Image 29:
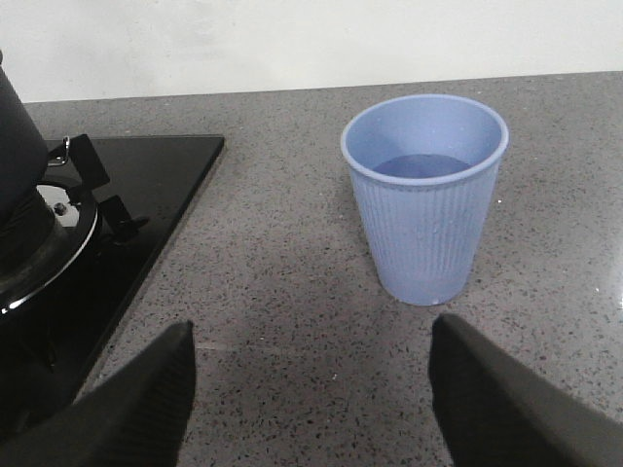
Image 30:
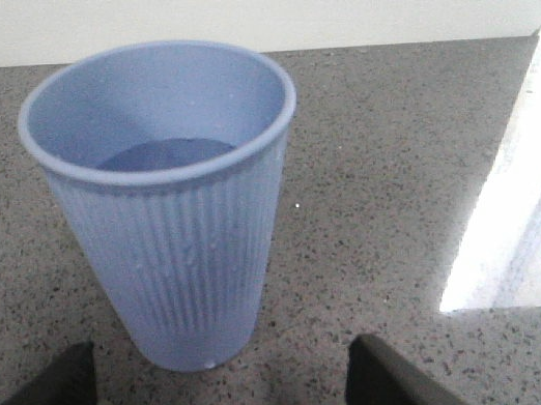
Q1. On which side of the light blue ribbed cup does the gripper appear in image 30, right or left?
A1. right

